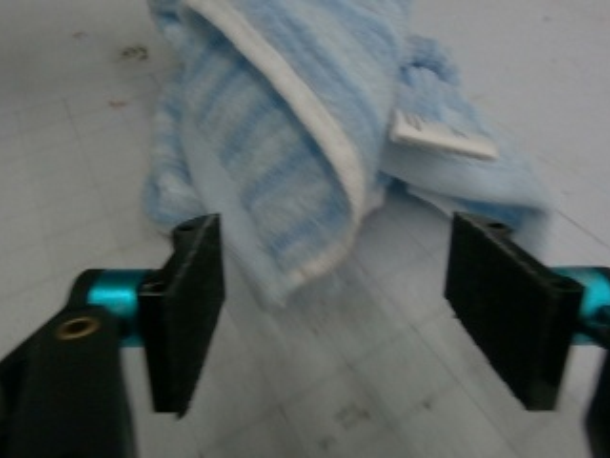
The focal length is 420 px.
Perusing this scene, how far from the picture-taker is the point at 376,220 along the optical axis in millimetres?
159

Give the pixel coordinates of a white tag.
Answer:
[443, 134]

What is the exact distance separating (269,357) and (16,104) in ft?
0.65

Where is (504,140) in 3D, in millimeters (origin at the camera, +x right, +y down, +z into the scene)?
(89, -40, 187)

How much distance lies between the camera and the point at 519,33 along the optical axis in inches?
10.15

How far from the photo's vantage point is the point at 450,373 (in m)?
0.12

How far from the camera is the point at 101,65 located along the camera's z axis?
23.8cm

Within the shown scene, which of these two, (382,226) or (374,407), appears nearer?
(374,407)

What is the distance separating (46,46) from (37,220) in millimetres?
159

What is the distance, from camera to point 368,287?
0.14 metres

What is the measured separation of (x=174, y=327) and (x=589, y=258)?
0.471 ft

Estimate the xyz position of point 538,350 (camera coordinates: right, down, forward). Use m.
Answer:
(0.037, 0.019, 0.067)

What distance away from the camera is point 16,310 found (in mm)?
134

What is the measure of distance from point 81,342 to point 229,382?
65 millimetres

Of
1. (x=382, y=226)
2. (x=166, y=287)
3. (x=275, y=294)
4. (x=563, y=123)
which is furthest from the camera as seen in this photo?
(x=563, y=123)

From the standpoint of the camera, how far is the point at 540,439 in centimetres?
10.9

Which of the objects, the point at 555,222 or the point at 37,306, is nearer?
the point at 37,306

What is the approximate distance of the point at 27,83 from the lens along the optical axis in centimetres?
22.7
